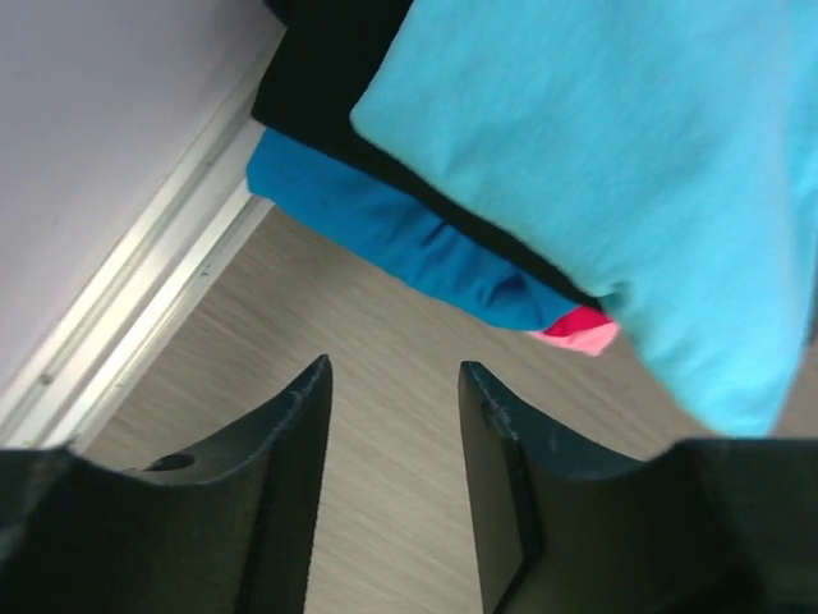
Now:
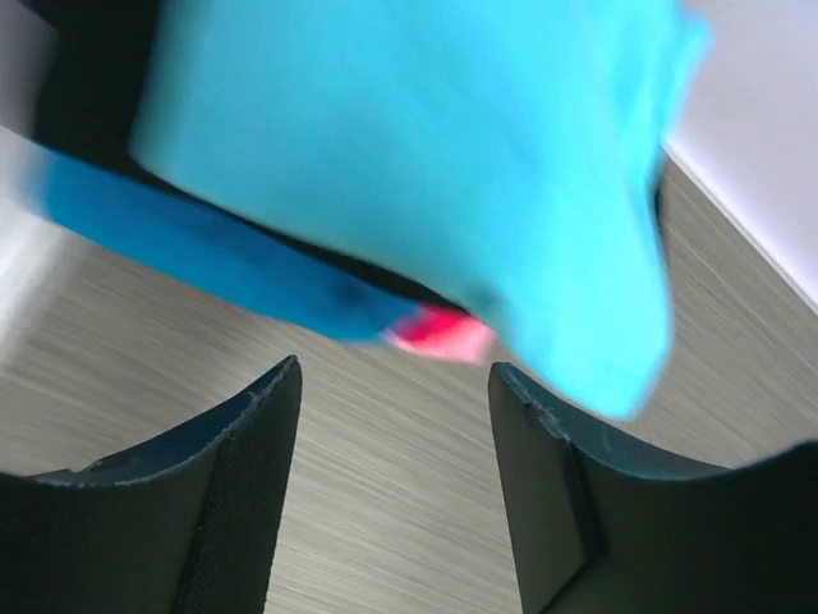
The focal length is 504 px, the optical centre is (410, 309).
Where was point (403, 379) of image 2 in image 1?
[517, 356]
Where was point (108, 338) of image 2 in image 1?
[268, 287]
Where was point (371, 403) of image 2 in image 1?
hidden
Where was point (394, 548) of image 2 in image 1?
hidden
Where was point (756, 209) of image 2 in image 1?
out of view
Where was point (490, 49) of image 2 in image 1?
[687, 65]
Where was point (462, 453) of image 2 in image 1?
hidden
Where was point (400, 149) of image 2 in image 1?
[584, 155]
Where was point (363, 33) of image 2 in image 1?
[565, 44]
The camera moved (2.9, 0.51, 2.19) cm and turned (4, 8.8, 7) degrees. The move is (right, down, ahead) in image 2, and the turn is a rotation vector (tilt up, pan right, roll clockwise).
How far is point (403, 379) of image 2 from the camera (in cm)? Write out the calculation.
Same point in image 1: (517, 356)
Lens distortion: small
Without the rotation = (517, 356) rotated by (-4, -8.8, -7) degrees = (446, 382)
Shift in x = 446 − 403 = 43 px
Pixels from centre = 446 − 410 = 36 px
Depth = (focal length × move right − pixels from centre × move ahead) ÷ shift = (504 × 2.9 − 36 × 2.19) ÷ 43 = (1461.6 − 78.84) ÷ 43 = 1382.76 ÷ 43 = 32.2 cm
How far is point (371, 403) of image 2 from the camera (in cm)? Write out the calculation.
Same point in image 1: hidden, so can't triangulate
Depth ≈ 31.3 cm
